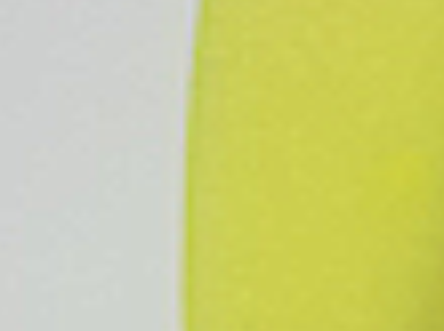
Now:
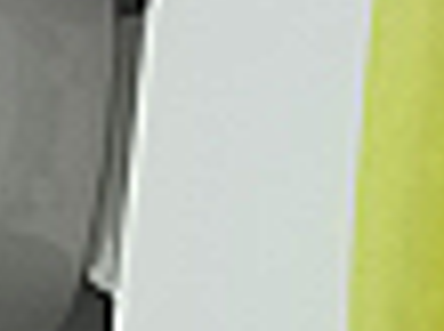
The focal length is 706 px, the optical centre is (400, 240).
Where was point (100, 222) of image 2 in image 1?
out of view
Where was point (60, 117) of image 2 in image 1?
out of view
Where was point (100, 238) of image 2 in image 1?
out of view
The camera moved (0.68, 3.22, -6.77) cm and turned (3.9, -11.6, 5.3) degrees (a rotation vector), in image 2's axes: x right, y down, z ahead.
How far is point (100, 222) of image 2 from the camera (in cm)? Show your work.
Match in image 1: out of view, so can't triangulate
Estimated depth: about 45.9 cm
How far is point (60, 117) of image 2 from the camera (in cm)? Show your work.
Match in image 1: out of view, so can't triangulate
Estimated depth: about 44.0 cm
